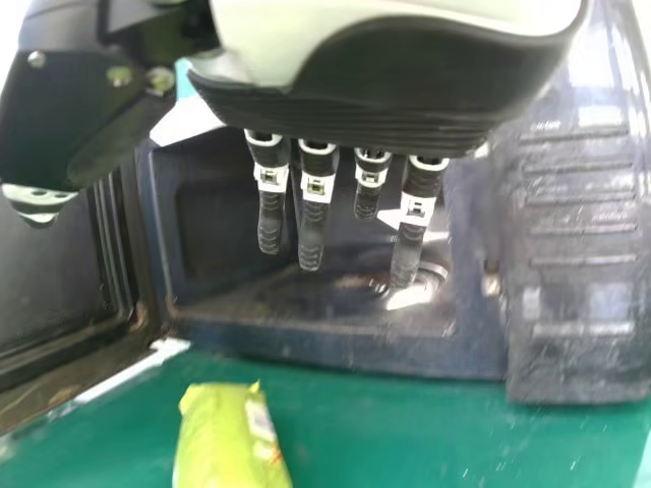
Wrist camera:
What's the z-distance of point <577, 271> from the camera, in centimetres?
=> 18.4 centimetres
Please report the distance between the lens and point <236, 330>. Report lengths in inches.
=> 13.5 inches
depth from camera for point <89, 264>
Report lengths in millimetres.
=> 328 millimetres
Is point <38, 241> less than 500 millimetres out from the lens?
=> yes
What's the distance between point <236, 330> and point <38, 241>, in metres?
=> 0.215 metres
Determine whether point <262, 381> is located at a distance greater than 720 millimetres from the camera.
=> no
